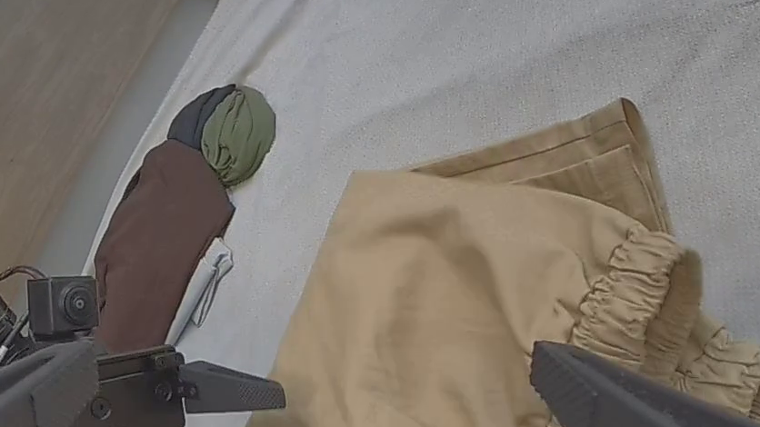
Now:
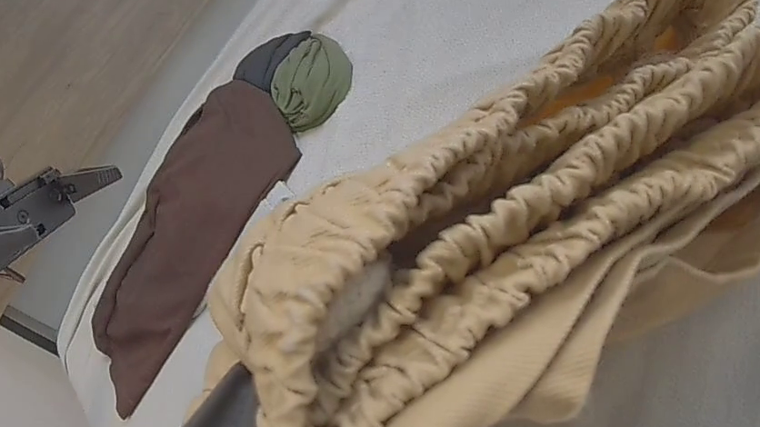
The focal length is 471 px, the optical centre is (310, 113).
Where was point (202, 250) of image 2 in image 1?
[150, 314]
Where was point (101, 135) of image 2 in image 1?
[49, 206]
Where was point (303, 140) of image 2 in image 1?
[235, 194]
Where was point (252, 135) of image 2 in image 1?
[187, 195]
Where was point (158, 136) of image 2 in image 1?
[107, 200]
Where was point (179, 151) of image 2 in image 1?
[121, 217]
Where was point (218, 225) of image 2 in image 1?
[162, 288]
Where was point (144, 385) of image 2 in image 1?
out of view
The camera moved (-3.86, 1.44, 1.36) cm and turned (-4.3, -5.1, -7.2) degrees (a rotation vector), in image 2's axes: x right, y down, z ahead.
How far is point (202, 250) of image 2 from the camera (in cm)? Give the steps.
Same point in image 1: (150, 314)
Lens distortion: too large to triangulate
Estimated depth ~ 49.6 cm
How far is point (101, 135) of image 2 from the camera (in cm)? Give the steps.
Same point in image 1: (49, 206)
Lens distortion: too large to triangulate
Estimated depth ~ 94.8 cm
